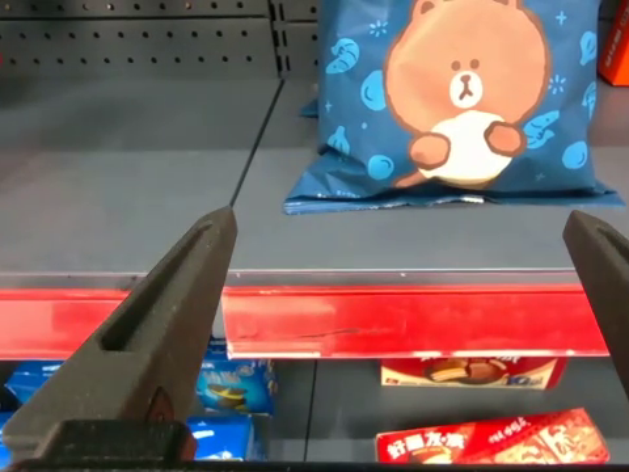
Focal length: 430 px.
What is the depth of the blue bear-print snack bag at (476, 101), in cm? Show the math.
True span ≈ 16.7 cm
Edges: (318, 106), (595, 98)
Apparent span = sqrt((595 - 318)^2 + (106 - 98)^2) = 277 px
Distance = focal length * true span / apparent span = 430 * 16.7 / 277 = 25.9 cm
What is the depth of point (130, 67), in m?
0.454
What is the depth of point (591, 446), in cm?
46.3
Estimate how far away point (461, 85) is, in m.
0.258
